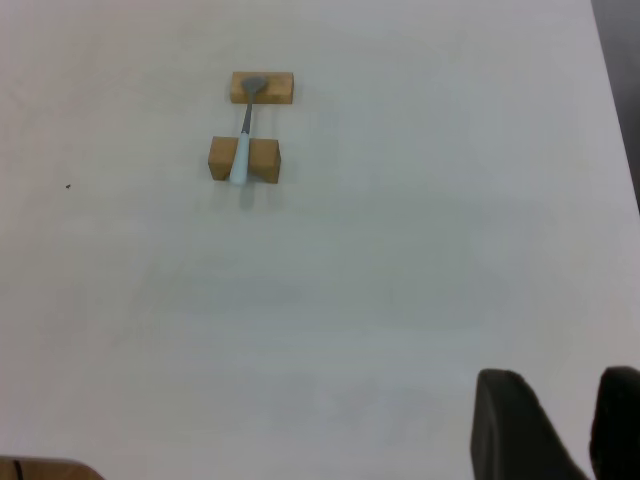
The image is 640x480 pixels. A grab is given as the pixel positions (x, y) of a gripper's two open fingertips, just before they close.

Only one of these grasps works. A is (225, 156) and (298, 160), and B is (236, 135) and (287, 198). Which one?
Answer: A

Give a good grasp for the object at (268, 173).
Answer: [[226, 169], [293, 171]]

